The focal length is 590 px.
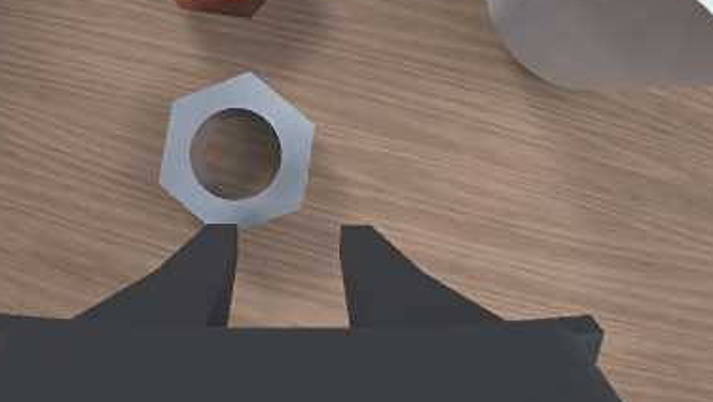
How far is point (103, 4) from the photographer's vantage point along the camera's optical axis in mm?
168

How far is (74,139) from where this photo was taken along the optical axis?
169mm

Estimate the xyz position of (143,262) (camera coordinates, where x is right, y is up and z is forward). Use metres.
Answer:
(-0.065, -0.019, 0.172)

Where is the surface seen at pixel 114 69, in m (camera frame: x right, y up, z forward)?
(-0.074, 0.040, 0.169)

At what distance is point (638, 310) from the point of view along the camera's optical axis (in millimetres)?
183

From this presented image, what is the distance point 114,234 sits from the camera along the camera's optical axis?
0.171m

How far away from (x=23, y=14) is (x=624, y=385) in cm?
23.7

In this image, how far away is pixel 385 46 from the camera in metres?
0.174

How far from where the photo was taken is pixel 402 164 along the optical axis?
17.6 centimetres

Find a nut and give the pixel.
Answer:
(194, 139)

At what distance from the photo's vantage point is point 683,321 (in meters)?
0.184

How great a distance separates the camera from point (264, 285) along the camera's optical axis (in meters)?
0.175
